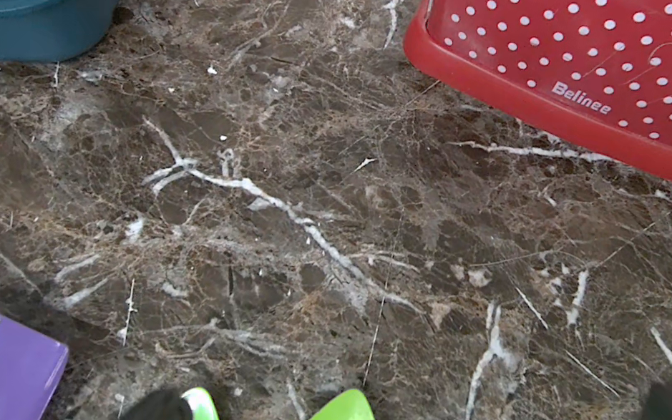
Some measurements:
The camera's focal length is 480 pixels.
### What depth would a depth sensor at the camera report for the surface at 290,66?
38.2 cm

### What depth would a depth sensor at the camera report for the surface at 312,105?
36.9 cm

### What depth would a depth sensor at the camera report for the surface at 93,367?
30.8 cm

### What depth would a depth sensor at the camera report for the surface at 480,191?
34.7 cm

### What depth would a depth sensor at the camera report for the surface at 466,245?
33.1 cm

